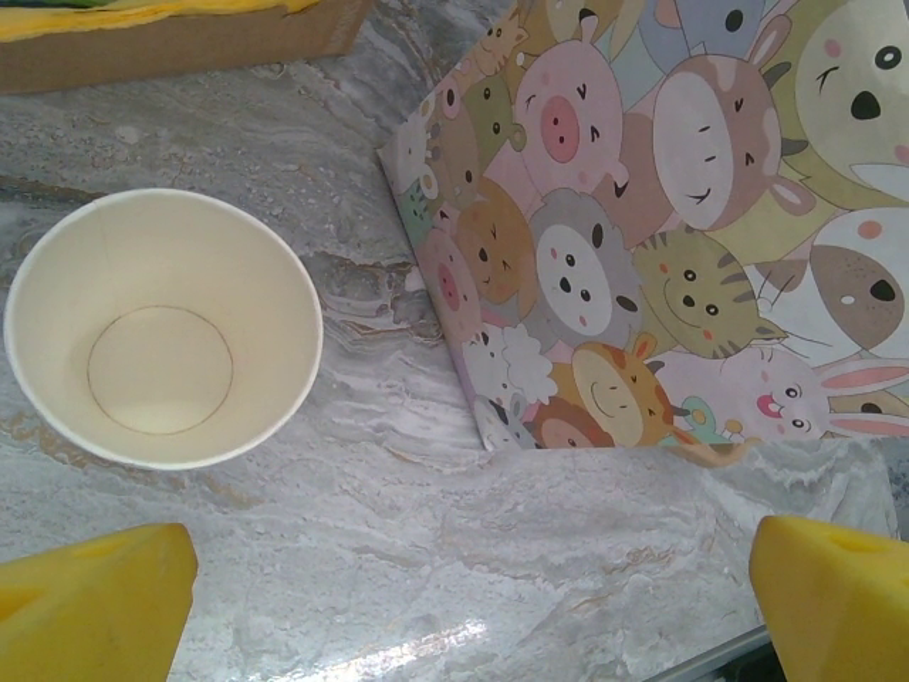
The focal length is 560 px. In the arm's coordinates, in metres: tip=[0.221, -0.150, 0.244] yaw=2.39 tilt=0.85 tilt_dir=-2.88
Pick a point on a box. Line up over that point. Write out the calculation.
Box: at (172, 46)
Where the gripper would land: (237, 503)
Gap right in the picture ≈ -0.059 m
Gap up in the picture ≈ 0.223 m
Picture right, in the arm's axes = (cos(yaw), sin(yaw)) = (cos(2.39), sin(2.39)) = (-0.731, 0.683)
Picture up, in the arm's axes = (-sin(yaw), cos(yaw)) = (-0.683, -0.731)
Move = gap right × picture right + gap up × picture up = -0.059 × (-0.731, 0.683) + 0.223 × (-0.683, -0.731) = (-0.109, -0.203) m
New position = tip + move = (0.221, -0.150) + (-0.109, -0.203) = (0.112, -0.353) m
Length of the move = √((-0.109)² + (-0.203)²) = 0.230 m
Lined up to begin with (within 0.02 m)? 0.230 ≥ 0.02, so no
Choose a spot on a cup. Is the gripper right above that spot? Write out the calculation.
Cup: at (162, 326)
Where the gripper would land: (237, 503)
Gap right in the picture ≈ -0.046 m
Gap up in the picture ≈ 0.083 m
Picture right, in the arm's axes = (cos(yaw), sin(yaw)) = (cos(2.39), sin(2.39)) = (-0.731, 0.683)
Picture up, in the arm's axes = (-sin(yaw), cos(yaw)) = (-0.683, -0.731)
Move = gap right × picture right + gap up × picture up = -0.046 × (-0.731, 0.683) + 0.083 × (-0.683, -0.731) = (-0.023, -0.092) m
New position = tip + move = (0.221, -0.150) + (-0.023, -0.092) = (0.198, -0.242) m
Length of the move = √((-0.023)² + (-0.092)²) = 0.095 m
Lined up (within 0.02 m)? 0.095 ≥ 0.02, so no
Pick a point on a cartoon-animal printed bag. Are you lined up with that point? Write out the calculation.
Cartoon-animal printed bag: at (651, 192)
Where the gripper would land: (237, 503)
Gap right in the picture ≈ 0.094 m
Gap up in the picture ≈ 0.109 m
Picture right, in the arm's axes = (cos(yaw), sin(yaw)) = (cos(2.39), sin(2.39)) = (-0.731, 0.683)
Picture up, in the arm's axes = (-sin(yaw), cos(yaw)) = (-0.683, -0.731)
Move = gap right × picture right + gap up × picture up = 0.094 × (-0.731, 0.683) + 0.109 × (-0.683, -0.731) = (-0.143, -0.015) m
New position = tip + move = (0.221, -0.150) + (-0.143, -0.015) = (0.078, -0.165) m
Length of the move = √((-0.143)² + (-0.015)²) = 0.144 m
Lined up (within 0.02 m)? 0.144 ≥ 0.02, so no
